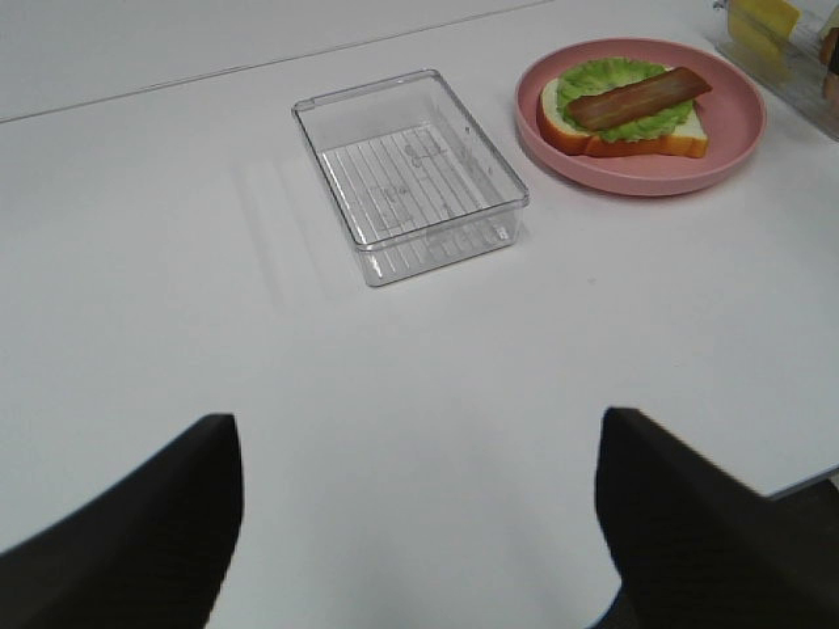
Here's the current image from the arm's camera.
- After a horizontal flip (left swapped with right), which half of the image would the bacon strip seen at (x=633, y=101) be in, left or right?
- Left.
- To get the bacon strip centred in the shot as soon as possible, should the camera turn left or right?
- Right.
